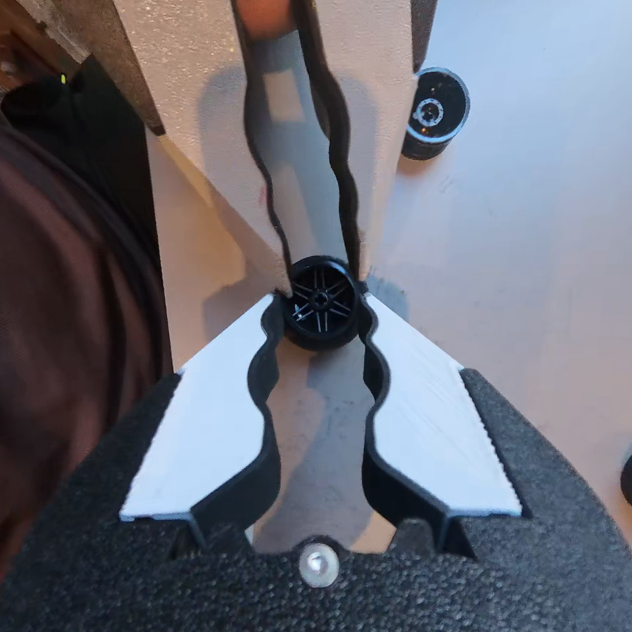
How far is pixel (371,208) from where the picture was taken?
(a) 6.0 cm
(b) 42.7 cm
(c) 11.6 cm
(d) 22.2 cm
(c)
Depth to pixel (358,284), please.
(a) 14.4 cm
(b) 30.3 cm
(a)
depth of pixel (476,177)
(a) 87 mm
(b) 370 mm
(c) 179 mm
(c)
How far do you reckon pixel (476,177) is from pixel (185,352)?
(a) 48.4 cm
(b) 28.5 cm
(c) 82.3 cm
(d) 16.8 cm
(d)
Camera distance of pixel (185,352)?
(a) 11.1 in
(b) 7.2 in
(b)
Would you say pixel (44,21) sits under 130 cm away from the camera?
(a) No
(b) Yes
(b)
